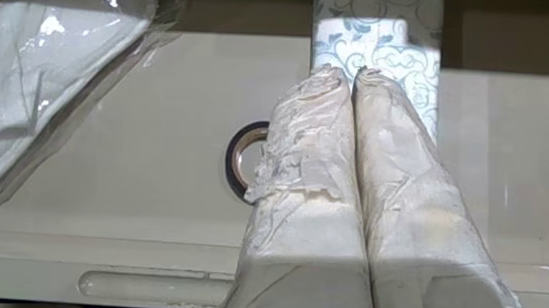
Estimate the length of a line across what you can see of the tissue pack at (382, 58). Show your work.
Actual size ≈ 9.9 cm
Opposite edges: (311, 56), (439, 61)
Size in pixels = √((439 - 311)² + (61 - 56)²) = 128 px
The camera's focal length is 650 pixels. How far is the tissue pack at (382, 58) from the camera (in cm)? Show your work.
Distance from the camera = focal length × actual size / size in pixels = 650 × 9.9 / 128 = 50.3 cm
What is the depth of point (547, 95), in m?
0.526
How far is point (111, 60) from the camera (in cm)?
52.7
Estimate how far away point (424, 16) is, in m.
0.509
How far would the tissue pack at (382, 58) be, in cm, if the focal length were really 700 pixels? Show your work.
Distance from the camera = focal length × actual size / size in pixels = 700 × 9.9 / 128 = 54.1 cm
